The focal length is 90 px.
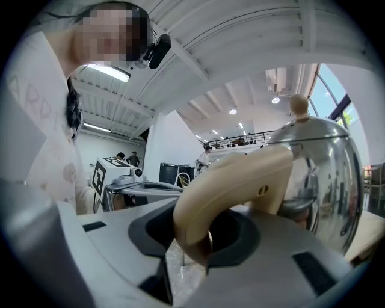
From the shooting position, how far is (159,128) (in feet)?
7.683

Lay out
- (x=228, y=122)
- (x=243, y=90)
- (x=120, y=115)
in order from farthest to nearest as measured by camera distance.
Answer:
1. (x=228, y=122)
2. (x=243, y=90)
3. (x=120, y=115)

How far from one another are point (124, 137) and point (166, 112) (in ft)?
12.061

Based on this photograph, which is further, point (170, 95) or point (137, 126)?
point (137, 126)

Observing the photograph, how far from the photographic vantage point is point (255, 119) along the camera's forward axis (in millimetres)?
5712

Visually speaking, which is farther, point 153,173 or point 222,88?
point 222,88

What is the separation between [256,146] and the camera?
5186 mm

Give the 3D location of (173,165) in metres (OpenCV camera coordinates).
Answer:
(-0.595, 0.356, 2.694)

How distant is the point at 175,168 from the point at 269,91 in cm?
678.4

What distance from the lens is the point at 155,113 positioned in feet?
8.283

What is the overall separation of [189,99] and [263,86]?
530.2cm

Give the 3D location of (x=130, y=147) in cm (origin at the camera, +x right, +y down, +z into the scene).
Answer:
(-357.1, -32.4, 454.8)

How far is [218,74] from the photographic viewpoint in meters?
1.285

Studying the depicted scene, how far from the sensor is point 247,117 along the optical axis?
19.978 ft

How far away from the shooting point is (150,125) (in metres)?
3.030

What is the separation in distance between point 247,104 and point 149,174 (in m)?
7.852

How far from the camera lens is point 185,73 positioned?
1.433 metres

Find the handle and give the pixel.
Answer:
(234, 186)
